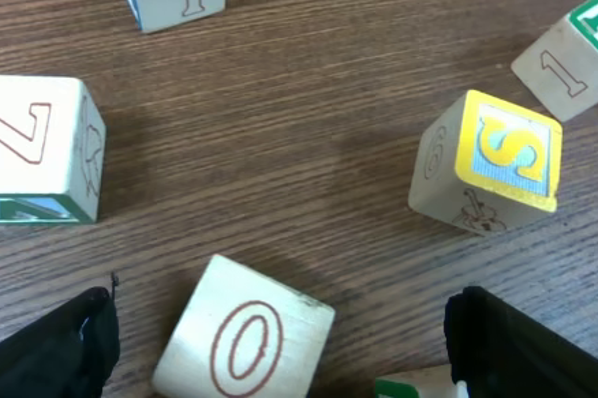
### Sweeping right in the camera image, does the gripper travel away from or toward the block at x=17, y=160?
away from

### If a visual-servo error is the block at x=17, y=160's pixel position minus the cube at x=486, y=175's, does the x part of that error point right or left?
left

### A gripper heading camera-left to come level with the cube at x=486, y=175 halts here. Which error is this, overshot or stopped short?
overshot

